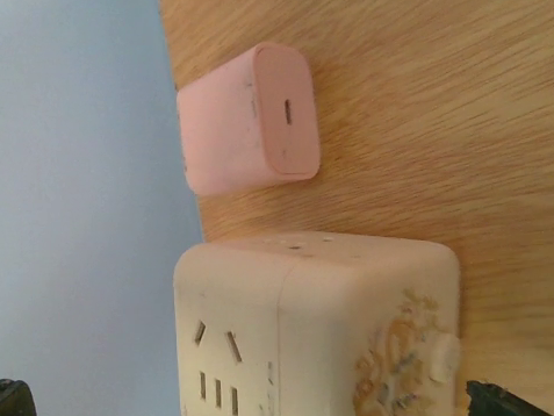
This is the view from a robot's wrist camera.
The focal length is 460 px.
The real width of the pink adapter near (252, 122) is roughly 4.7 centimeters.
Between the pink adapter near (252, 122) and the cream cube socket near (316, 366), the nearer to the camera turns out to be the cream cube socket.
